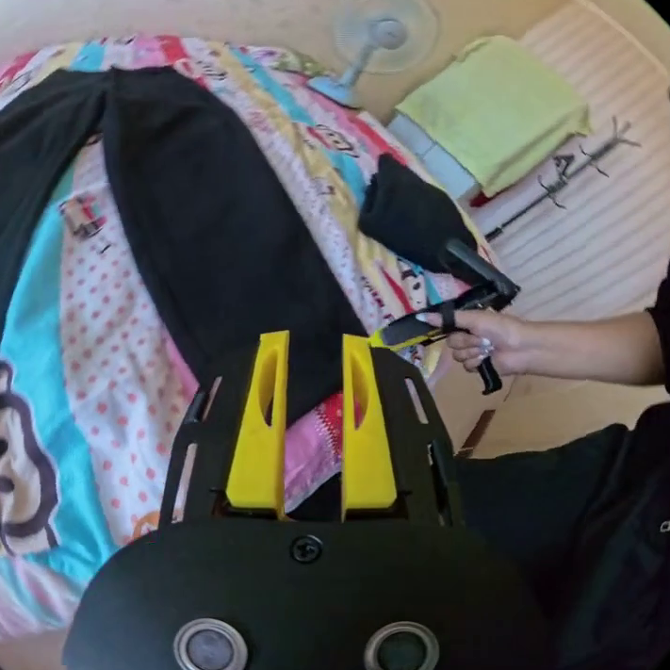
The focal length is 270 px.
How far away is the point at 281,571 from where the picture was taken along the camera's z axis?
40 millimetres

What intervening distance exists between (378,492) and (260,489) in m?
0.031

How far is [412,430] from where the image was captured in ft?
0.264

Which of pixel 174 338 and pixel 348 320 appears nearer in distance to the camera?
pixel 174 338

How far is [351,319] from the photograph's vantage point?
38.5cm

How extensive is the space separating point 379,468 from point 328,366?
0.263 metres

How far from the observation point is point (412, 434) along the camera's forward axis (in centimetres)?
7.9

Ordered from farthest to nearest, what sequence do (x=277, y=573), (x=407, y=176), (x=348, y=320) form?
(x=407, y=176), (x=348, y=320), (x=277, y=573)

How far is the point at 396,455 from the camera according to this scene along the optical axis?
0.073 metres

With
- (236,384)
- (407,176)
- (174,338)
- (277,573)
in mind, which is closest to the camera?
(277,573)

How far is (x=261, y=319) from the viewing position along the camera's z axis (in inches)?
12.27

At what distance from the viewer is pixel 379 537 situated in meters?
0.047

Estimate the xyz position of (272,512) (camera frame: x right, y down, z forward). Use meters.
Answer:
(-0.015, 0.045, 0.058)

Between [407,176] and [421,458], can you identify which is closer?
[421,458]

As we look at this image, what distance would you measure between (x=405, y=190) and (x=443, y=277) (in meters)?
0.217

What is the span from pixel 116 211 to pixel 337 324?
344 mm

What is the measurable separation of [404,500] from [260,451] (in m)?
0.042

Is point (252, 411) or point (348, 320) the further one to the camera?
point (348, 320)

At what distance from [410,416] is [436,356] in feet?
1.248

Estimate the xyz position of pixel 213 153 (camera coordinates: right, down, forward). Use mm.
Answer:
(-200, -311, 364)

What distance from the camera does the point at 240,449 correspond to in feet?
0.232

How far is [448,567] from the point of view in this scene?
0.133 feet

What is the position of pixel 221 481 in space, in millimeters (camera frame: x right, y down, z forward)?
(-30, 39, 62)
